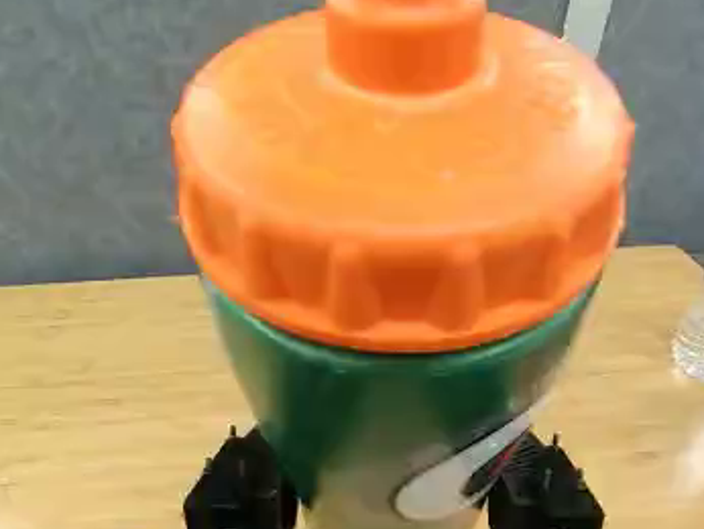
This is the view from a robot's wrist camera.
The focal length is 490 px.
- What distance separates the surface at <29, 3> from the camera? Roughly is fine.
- 43 cm
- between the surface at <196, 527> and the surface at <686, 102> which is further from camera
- the surface at <686, 102>
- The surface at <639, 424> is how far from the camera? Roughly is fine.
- 36 cm
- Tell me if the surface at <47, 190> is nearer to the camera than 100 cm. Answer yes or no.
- yes
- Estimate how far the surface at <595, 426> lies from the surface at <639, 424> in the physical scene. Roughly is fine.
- 4 cm
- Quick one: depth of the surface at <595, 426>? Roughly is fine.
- 36 cm
